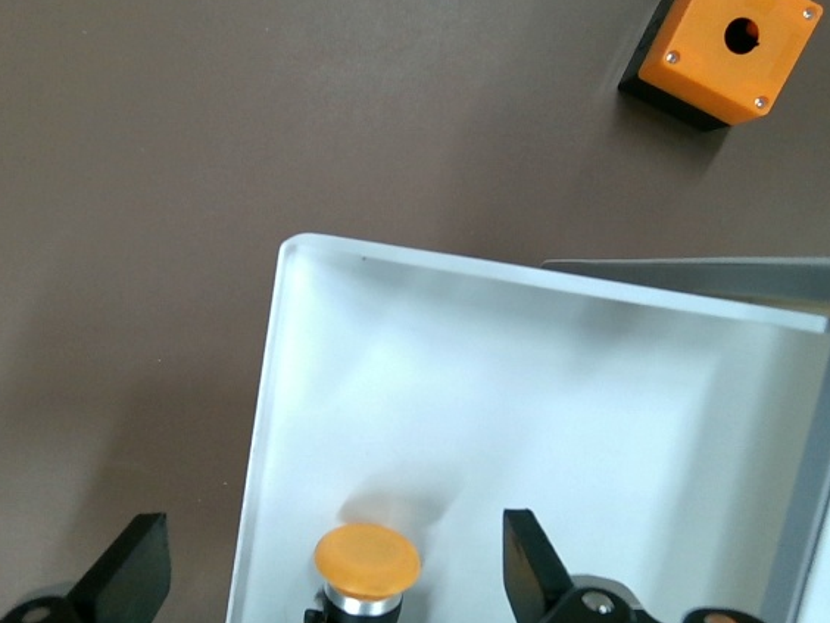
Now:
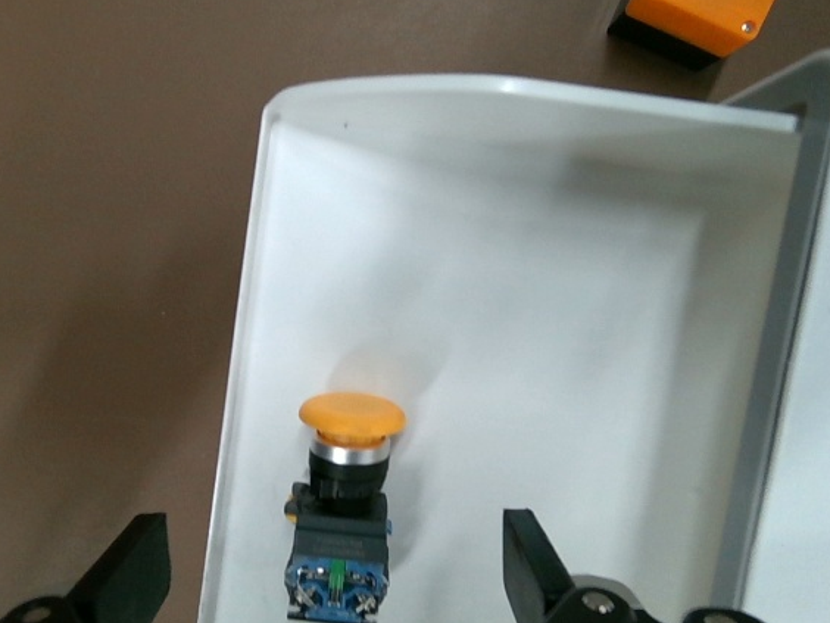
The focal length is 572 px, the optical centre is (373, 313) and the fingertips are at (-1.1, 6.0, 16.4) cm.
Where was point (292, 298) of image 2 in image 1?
[306, 430]
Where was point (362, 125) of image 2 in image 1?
[381, 259]
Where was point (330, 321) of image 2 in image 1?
[344, 453]
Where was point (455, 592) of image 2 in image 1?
out of view
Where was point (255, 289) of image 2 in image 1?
[269, 422]
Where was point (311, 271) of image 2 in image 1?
[325, 404]
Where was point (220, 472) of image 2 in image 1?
[232, 600]
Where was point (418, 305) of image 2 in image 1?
[432, 438]
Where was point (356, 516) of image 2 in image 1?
out of view
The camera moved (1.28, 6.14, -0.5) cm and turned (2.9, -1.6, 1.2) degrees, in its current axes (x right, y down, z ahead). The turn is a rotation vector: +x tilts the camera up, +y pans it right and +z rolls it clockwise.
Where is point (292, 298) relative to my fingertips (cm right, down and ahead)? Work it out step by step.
Same point in image 1: (306, 430)
Lens distortion: small
Without the rotation = (306, 430) rotated by (-2.9, 1.6, -1.2) degrees = (324, 461)
Disparity in y = 461 - 298 = 163 px
Pixels from centre = 461 - 313 = 148 px
Depth = (focal length * move down - pixels from centre * move ahead) / disparity = (572 * 6.14 - 148 * (-0.5)) / 163 = (3512.08 - (-74)) / 163 = 3586.08 / 163 = 22.0 cm
Right of the camera = (x - centre x) * depth / focal length = (292 - 373) * 22.0 / 572 = -3.1 cm
Down from the camera = (y - centre y) * depth / focal length = (298 - 313) * 22.0 / 572 = -0.6 cm
Offset = (right, down, depth) - fingertips = (-3.1, -0.6, 22.0) - (-1.1, 6.0, 16.4) = (-2.0, -6.6, 5.6) cm
If I closed now, would that point be between the fingertips? no
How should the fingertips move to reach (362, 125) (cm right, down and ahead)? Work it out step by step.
Same point in image 1: (381, 259)
Lens distortion: small
Without the rotation = (381, 259) rotated by (-2.9, 1.6, -1.2) degrees = (396, 288)
Disparity in y = 288 - 125 = 163 px
Pixels from centre = 288 - 313 = -25 px
Depth = (focal length * move down - pixels from centre * move ahead) / disparity = (572 * 6.14 - (-25) * (-0.5)) / 163 = (3512.08 - 12.5) / 163 = 3499.58 / 163 = 21.5 cm
Right of the camera = (x - centre x) * depth / focal length = (362 - 373) * 21.5 / 572 = -0.4 cm
Down from the camera = (y - centre y) * depth / focal length = (125 - 313) * 21.5 / 572 = -7.1 cm
Offset = (right, down, depth) - fingertips = (-0.4, -7.1, 21.5) - (-1.1, 6.0, 16.4) = (0.7, -13.1, 5.1) cm
If I closed now, would that point be between the fingertips? no
